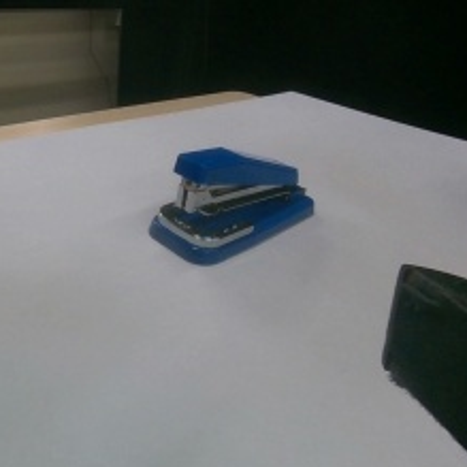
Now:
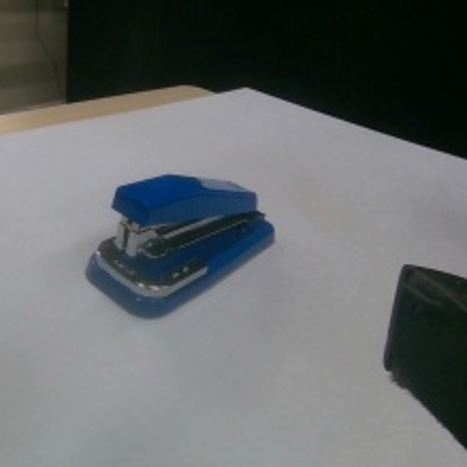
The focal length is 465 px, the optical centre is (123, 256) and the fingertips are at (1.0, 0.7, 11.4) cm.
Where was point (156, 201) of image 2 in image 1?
[211, 164]
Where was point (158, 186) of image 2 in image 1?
[213, 155]
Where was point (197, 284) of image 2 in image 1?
[246, 240]
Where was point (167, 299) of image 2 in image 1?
[219, 250]
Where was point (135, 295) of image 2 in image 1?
[192, 245]
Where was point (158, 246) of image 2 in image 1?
[212, 206]
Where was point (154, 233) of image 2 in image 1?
[209, 194]
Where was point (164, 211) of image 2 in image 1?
[218, 174]
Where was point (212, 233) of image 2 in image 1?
[258, 200]
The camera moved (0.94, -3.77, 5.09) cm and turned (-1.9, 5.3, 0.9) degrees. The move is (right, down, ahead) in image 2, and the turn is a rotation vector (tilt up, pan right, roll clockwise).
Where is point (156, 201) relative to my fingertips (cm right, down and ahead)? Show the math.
In image 1: (211, 164)
Lens distortion: small
With the camera's turn undone = (211, 164) rotated by (1.9, -5.3, -0.9) degrees = (166, 148)
Shift in y = 148 - 201 = -53 px
Pixels from centre = 148 - 256 = -108 px
Depth = (focal length × move down - pixels from centre × move ahead) / shift = (465 × (-3.77) - (-108) × 5.09) / (-53) = (-1753.05 - (-549.72)) / (-53) = -1203.33 / (-53) = 22.7 cm
Right of the camera = (x - centre x) × depth / focal length = (156 - 123) × 22.7 / 465 = 1.6 cm
Down from the camera = (y - centre y) × depth / focal length = (201 - 256) × 22.7 / 465 = -2.7 cm
Offset = (right, down, depth) - fingertips = (1.6, -2.7, 22.7) - (1.0, 0.7, 11.4) = (0.6, -3.4, 11.3) cm
Would the fingertips close on that exact spot? no
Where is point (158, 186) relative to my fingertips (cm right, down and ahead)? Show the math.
In image 1: (213, 155)
Lens distortion: small
With the camera's turn undone = (213, 155) rotated by (1.9, -5.3, -0.9) degrees = (168, 139)
Shift in y = 139 - 186 = -47 px
Pixels from centre = 139 - 256 = -117 px
Depth = (focal length × move down - pixels from centre × move ahead) / shift = (465 × (-3.77) - (-117) × 5.09) / (-47) = (-1753.05 - (-595.53)) / (-47) = -1157.52 / (-47) = 24.6 cm
Right of the camera = (x - centre x) × depth / focal length = (158 - 123) × 24.6 / 465 = 1.9 cm
Down from the camera = (y - centre y) × depth / focal length = (186 - 256) × 24.6 / 465 = -3.7 cm
Offset = (right, down, depth) - fingertips = (1.9, -3.7, 24.6) - (1.0, 0.7, 11.4) = (0.9, -4.4, 13.2) cm
Would the fingertips close on that exact spot? no
